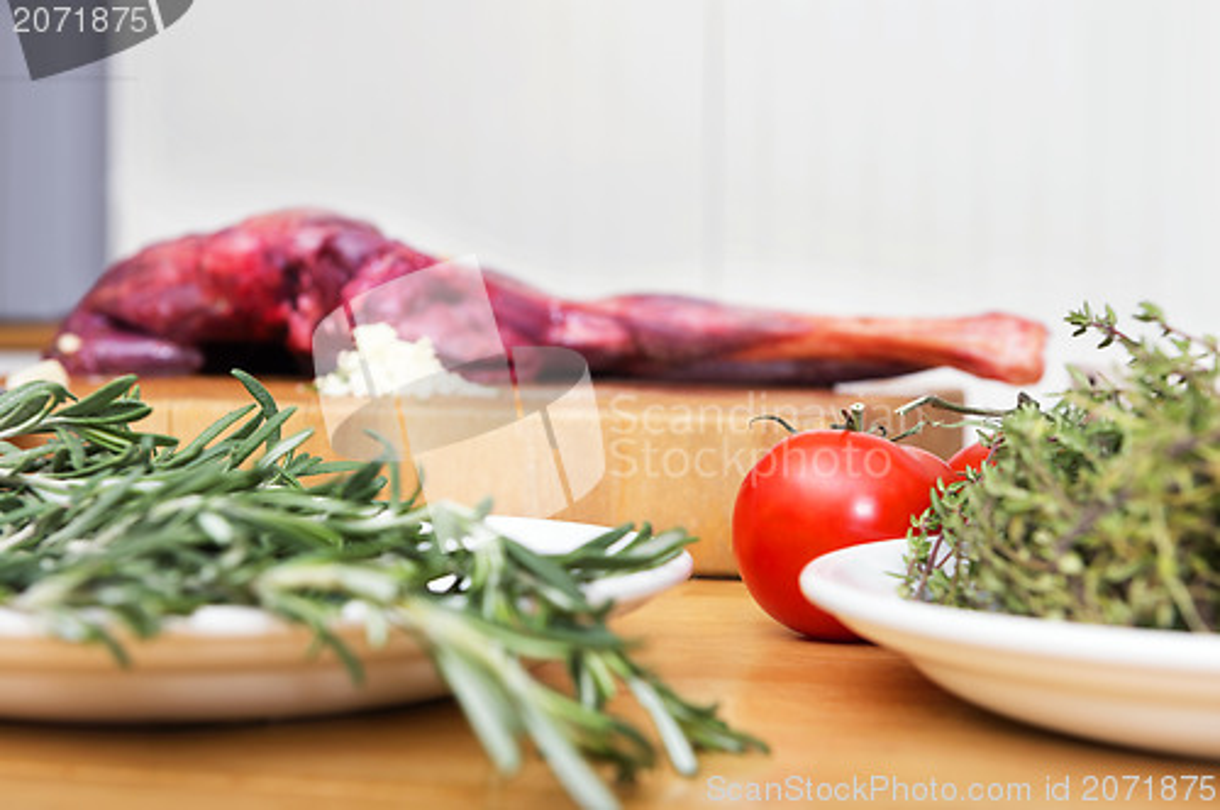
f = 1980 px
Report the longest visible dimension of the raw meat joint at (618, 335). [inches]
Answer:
14.6 inches.
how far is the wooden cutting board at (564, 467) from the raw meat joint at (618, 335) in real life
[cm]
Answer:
13.5 centimeters.
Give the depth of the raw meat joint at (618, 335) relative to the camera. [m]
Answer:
0.764 meters.
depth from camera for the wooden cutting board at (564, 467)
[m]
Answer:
0.640 meters.
